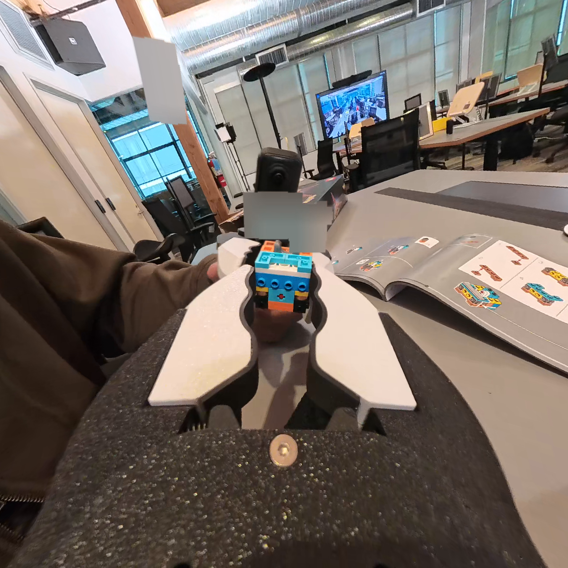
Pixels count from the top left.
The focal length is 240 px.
Find which of point 402,172 and point 246,11 lies farther from the camera. Answer: point 246,11
Report the depth value at point 560,144. Use meters. Number only. Answer: 3.06
Compute the depth of point 220,2 in camera coordinates. Use meters. Number only. Answer: 3.37
Camera-wise, point 485,117 or point 456,97, which is closer? Answer: point 456,97
Find the depth of point 147,148. Use meters. Number only. Answer: 4.95
How long would a straight line from point 220,2 to point 456,97 be? Use meters. Number only. Answer: 3.51
